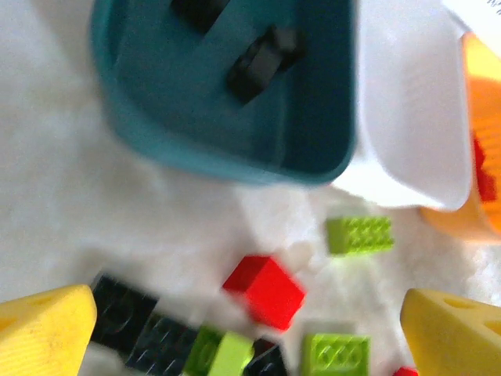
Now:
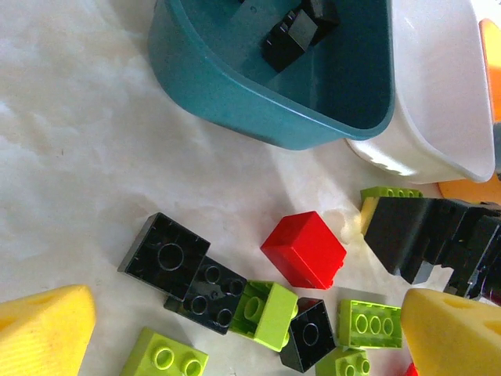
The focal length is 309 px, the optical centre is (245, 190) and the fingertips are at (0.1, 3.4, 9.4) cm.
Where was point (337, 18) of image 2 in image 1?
[304, 47]
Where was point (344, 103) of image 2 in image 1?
[309, 136]
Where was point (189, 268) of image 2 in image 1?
[136, 325]
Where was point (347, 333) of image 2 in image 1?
[309, 369]
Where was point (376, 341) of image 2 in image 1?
[341, 373]
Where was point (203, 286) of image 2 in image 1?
[152, 340]
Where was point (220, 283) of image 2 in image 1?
[169, 336]
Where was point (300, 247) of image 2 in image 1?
[255, 293]
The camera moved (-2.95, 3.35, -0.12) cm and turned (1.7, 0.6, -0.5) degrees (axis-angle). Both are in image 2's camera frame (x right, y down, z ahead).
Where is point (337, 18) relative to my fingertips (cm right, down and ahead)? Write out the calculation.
Same point in image 1: (304, 47)
Lens distortion: small
Corrected for the turn = (304, 47) rotated by (-1.7, -0.6, 0.5) degrees = (301, 59)
Parallax in y = 59 - 18 = 41 px
Pixels from centre = 59 - 190 = -131 px
Depth = (focal length * move down - pixels from centre * move ahead) / parallax = (309 * 3.35 - (-131) * (-0.12)) / 41 = (1035.15 - 15.72) / 41 = 1019.43 / 41 = 24.9 cm
Right of the camera ≈ 7.5 cm
Down from the camera ≈ -14.0 cm
Offset = (right, down, depth) - fingertips = (7.5, -14.0, 24.9) - (0.1, 3.4, 9.4) = (7.4, -17.4, 15.5) cm
Between the fingers? no
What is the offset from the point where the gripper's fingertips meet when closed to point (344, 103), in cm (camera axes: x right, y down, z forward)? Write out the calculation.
Same point in image 1: (309, 136)
Lens distortion: small
Corrected for the turn = (309, 136) rotated by (-1.7, -0.6, 0.5) degrees = (306, 146)
Parallax in y = 146 - 103 = 43 px
Pixels from centre = 146 - 190 = -44 px
Depth = (focal length * move down - pixels from centre * move ahead) / parallax = (309 * 3.35 - (-44) * (-0.12)) / 43 = (1035.15 - 5.28) / 43 = 1029.87 / 43 = 24.0 cm
Right of the camera = (x - centre x) * depth / focal length = (344 - 245) * 24.0 / 309 = 7.7 cm
Down from the camera = (y - centre y) * depth / focal length = (103 - 190) * 24.0 / 309 = -6.8 cm
Offset = (right, down, depth) - fingertips = (7.7, -6.8, 24.0) - (0.1, 3.4, 9.4) = (7.6, -10.2, 14.6) cm
Between the fingers? no
